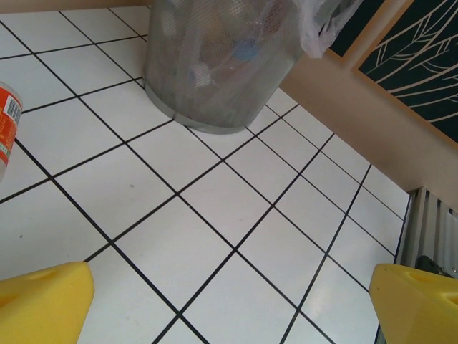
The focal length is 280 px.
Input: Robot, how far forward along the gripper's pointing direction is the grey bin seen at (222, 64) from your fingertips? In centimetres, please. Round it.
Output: For the fingertips to be even with the grey bin seen at (222, 64), the arm must advance 30 cm.
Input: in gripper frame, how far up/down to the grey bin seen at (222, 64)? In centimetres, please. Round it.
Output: In gripper coordinates, the vertical correction needed to align with the grey bin seen at (222, 64) is 4 cm up.
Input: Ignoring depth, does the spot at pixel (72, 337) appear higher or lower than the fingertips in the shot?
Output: In the shot, the spot at pixel (72, 337) appears lower than the fingertips.
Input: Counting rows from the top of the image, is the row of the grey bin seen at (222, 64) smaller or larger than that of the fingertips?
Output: The row number is smaller for the grey bin seen at (222, 64).
